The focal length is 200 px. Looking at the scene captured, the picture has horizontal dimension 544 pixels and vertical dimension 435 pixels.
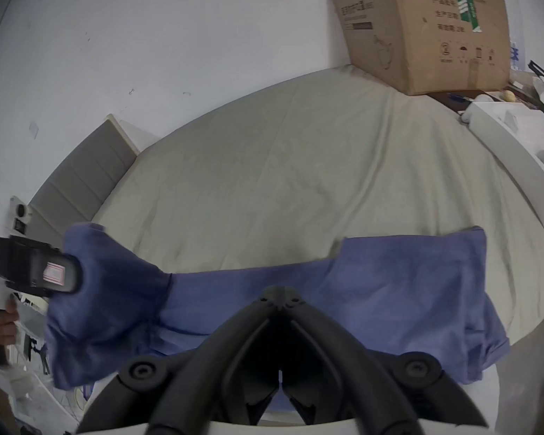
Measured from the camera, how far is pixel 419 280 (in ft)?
0.462

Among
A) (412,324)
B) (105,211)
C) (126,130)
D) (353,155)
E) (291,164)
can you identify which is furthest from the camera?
(126,130)

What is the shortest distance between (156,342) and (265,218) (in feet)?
0.837

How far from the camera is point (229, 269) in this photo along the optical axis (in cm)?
28.1

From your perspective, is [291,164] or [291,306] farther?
[291,164]

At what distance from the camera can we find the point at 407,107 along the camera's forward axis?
37.0cm

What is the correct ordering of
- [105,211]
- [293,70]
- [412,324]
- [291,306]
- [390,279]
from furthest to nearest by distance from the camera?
[293,70]
[105,211]
[390,279]
[412,324]
[291,306]

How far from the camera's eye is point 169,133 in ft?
3.752

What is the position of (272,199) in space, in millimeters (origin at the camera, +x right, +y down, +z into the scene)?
(1, -31, 339)

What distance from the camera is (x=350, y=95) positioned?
19.94 inches

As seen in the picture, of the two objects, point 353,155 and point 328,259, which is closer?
point 328,259

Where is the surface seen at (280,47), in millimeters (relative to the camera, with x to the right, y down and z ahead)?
(38, -860, 767)

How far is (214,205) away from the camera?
0.391 meters

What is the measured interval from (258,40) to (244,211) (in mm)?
961

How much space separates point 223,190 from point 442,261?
1.282 ft

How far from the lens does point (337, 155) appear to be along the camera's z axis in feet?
1.145

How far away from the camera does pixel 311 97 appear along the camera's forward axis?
1.936 feet

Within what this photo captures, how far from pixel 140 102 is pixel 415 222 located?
4.805 feet

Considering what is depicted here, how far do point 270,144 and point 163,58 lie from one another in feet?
3.217

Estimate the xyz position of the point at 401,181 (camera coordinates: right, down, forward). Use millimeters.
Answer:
(197, -52, 257)

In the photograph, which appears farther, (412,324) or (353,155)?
(353,155)

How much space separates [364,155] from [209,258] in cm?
32.1

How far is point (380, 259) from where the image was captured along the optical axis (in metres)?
0.171
